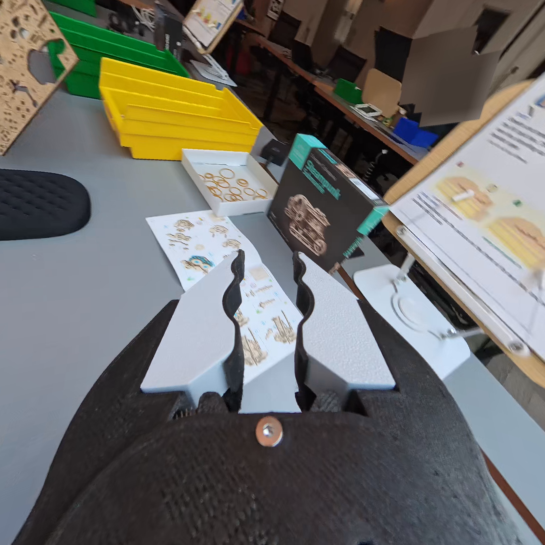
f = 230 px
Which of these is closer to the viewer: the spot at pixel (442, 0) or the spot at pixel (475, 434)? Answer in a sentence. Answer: That would be the spot at pixel (475, 434).
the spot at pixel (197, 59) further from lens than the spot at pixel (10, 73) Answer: Yep.
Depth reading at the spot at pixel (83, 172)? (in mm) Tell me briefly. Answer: Depth: 394 mm.
